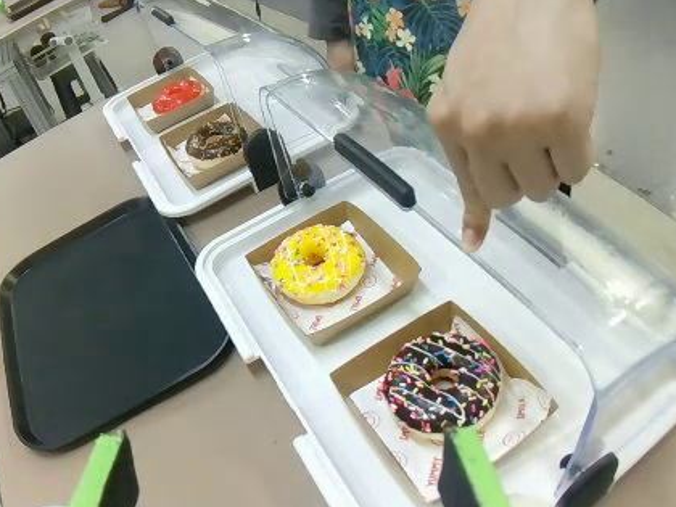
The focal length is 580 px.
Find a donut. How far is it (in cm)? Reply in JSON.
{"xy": [319, 264], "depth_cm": 58.7}
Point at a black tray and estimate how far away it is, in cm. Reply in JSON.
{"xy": [108, 317], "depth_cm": 65.6}
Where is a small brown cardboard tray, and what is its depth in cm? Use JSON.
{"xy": [404, 269], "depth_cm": 54.5}
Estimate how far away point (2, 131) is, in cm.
231.7
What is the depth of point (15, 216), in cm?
89.6
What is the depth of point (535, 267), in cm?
32.8
